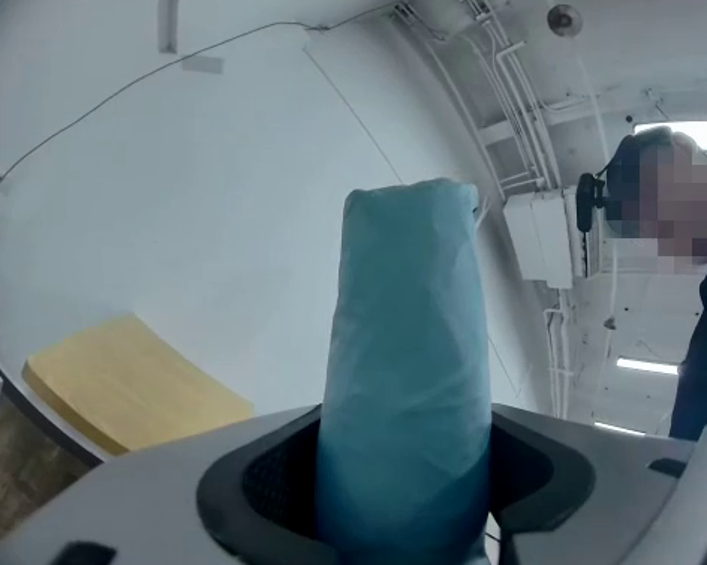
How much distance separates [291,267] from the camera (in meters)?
1.005

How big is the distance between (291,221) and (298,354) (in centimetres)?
60.0

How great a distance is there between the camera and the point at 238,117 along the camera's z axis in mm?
841

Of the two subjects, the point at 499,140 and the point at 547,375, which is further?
the point at 547,375

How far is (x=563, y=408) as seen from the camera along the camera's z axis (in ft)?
9.575

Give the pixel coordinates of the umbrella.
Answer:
(405, 388)

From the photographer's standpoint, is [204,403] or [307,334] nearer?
[204,403]

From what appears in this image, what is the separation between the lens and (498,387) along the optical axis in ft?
7.000

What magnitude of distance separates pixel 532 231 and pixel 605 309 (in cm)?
223.0

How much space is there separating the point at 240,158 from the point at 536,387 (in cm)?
503.4

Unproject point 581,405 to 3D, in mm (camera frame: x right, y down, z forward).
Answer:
(5120, 2867, 3164)

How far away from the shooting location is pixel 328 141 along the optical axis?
1058 millimetres

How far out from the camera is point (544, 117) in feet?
3.610

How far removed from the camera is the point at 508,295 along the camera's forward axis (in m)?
2.153

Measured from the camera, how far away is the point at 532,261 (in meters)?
1.728

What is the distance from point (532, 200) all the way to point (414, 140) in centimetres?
109.2

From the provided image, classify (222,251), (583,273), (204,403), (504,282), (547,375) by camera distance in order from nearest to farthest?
(204,403) → (222,251) → (583,273) → (504,282) → (547,375)

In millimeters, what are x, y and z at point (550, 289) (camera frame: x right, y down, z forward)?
(2532, 77, 2263)
